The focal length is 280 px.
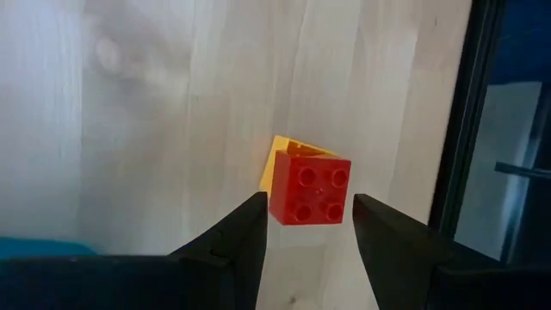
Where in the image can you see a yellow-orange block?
[281,145]

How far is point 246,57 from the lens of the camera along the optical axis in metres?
0.151

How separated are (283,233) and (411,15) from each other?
16.7 centimetres

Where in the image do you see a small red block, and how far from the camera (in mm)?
[310,189], 125 mm

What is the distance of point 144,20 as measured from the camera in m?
0.131

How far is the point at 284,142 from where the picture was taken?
15.1 cm

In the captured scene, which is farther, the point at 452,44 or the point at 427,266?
the point at 452,44

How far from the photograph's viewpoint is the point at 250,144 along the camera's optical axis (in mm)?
161

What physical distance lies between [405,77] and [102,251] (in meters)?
0.214

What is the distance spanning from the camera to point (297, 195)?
0.124 metres

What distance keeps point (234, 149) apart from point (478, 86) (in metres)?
0.191

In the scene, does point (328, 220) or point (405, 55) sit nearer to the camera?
point (328, 220)

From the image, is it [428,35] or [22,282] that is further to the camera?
[428,35]

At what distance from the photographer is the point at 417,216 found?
0.728 ft

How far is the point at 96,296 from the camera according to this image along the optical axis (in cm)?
3.6

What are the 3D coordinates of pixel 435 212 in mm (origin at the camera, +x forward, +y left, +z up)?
(225, -128, -44)

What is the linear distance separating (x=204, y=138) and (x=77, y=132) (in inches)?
2.30

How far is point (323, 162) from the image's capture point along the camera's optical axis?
12.5 centimetres

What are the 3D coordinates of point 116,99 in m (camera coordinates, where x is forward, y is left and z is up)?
(0.133, 0.078, 0.028)
